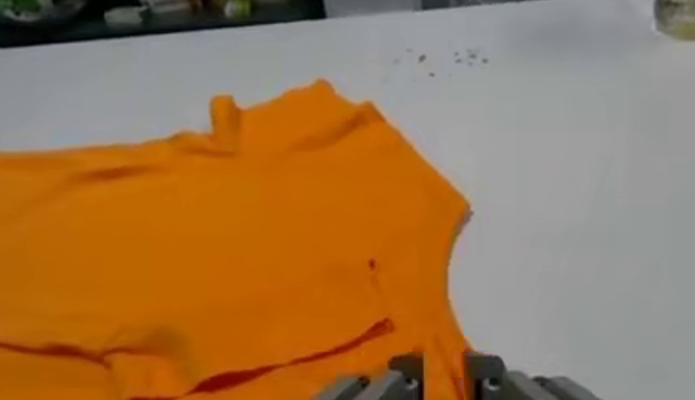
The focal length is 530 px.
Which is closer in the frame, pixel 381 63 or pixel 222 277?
pixel 222 277

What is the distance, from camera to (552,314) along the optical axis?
296mm

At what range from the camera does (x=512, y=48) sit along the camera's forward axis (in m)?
0.58

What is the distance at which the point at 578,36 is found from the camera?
0.58m

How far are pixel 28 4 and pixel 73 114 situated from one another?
160.5cm

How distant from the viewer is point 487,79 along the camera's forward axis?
1.758ft

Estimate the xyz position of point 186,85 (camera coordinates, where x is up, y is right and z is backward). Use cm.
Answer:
(12.6, -17.6, -63.0)

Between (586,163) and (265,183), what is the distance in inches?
10.22

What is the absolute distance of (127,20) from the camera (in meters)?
1.94

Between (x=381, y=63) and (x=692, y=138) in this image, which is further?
(x=381, y=63)

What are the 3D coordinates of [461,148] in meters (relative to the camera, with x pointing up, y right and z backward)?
(0.044, 0.098, -0.447)

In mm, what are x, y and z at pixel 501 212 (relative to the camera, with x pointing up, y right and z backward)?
(-9, 112, -373)

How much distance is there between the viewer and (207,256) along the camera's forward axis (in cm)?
38.3

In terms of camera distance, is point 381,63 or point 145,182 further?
point 381,63

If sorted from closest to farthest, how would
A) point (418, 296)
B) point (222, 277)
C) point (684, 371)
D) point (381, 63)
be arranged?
point (684, 371), point (418, 296), point (222, 277), point (381, 63)

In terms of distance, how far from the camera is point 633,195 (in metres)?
0.36

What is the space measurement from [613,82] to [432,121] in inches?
7.26

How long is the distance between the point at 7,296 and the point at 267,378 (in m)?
0.21

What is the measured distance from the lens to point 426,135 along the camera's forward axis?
1.548 ft

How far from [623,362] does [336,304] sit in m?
0.17

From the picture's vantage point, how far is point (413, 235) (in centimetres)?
36.4

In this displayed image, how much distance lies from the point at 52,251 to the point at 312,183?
7.78 inches

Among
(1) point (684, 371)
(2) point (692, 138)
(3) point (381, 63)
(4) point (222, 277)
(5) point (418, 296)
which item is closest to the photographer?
(1) point (684, 371)
